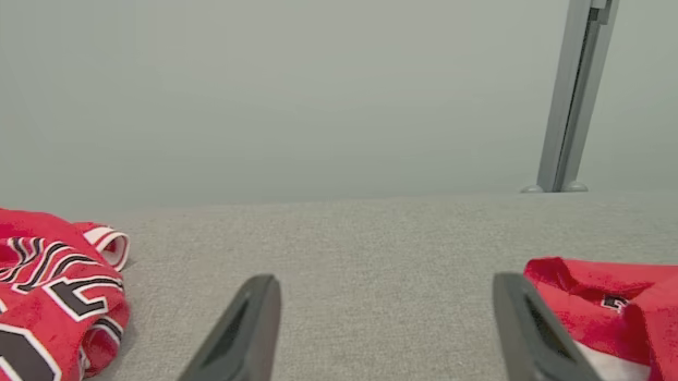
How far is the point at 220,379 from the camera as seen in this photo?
0.079 m

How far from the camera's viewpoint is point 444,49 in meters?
0.698

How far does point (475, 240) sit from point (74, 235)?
0.873 ft

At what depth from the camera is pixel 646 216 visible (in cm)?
42.0

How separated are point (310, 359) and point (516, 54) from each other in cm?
55.9

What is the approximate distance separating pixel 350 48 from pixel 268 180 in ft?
0.693

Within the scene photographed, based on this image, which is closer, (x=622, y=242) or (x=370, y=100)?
(x=622, y=242)

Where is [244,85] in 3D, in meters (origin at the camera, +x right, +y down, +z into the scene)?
(-0.116, -0.131, 0.712)

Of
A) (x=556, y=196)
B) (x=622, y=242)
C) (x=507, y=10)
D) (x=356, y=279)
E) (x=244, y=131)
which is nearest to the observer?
(x=356, y=279)

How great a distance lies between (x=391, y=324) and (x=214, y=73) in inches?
19.51

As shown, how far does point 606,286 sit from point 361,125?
478 millimetres

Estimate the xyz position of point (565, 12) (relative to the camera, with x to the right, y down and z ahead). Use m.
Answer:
(0.289, -0.228, 0.681)

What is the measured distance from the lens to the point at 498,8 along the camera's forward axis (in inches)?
26.70

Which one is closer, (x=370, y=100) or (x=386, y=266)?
(x=386, y=266)

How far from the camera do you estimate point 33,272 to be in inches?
11.64

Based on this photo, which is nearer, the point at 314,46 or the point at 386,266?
the point at 386,266

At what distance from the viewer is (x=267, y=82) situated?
2.336 feet

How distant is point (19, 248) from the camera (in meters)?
0.317

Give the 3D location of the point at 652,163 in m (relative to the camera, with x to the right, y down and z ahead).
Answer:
(0.479, -0.044, 0.777)

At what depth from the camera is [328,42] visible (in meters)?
0.692

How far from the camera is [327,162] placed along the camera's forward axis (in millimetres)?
759

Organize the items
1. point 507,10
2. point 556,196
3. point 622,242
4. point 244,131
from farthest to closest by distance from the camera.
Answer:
point 244,131, point 507,10, point 556,196, point 622,242

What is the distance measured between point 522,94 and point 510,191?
14.6 centimetres
